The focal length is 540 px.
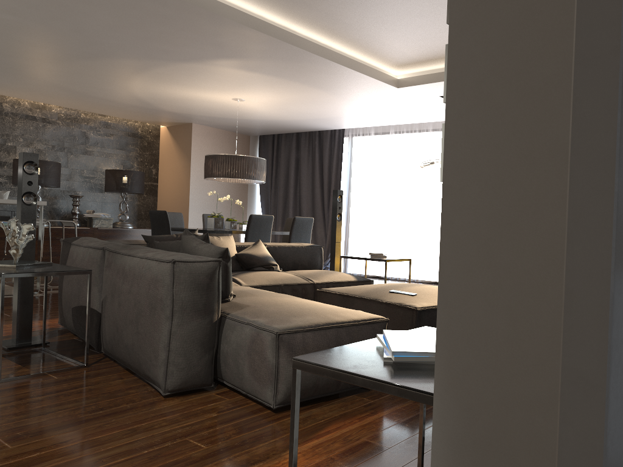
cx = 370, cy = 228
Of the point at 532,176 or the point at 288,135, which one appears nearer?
the point at 532,176

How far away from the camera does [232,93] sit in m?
6.84

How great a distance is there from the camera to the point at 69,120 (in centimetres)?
837

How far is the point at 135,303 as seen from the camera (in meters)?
2.81

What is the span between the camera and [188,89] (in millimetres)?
6682

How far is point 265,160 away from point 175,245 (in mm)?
3916

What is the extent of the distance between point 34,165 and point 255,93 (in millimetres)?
3542

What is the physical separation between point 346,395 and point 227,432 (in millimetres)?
716

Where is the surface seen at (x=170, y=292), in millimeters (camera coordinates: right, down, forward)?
(-975, 311, 2603)

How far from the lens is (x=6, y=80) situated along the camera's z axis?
261 inches

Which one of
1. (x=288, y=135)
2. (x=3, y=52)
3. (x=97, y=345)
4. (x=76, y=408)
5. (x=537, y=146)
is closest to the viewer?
(x=537, y=146)

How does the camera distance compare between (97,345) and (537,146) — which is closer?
(537,146)

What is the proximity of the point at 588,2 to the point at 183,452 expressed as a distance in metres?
2.11

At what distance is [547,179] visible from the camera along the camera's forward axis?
2.16 ft

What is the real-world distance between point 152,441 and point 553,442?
1895 mm

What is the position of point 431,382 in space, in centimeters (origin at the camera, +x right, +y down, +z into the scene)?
(13, 32, 110)

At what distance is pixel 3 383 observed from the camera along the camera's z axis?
272 cm

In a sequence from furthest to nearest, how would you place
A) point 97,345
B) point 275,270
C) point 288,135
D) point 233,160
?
point 288,135 → point 233,160 → point 275,270 → point 97,345

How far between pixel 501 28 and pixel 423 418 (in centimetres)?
133

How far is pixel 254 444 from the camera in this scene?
2.11 meters

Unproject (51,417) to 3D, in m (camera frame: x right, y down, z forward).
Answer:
(-1.37, 0.81, 2.30)

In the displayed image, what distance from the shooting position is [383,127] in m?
9.10

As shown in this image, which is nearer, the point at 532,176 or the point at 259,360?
the point at 532,176
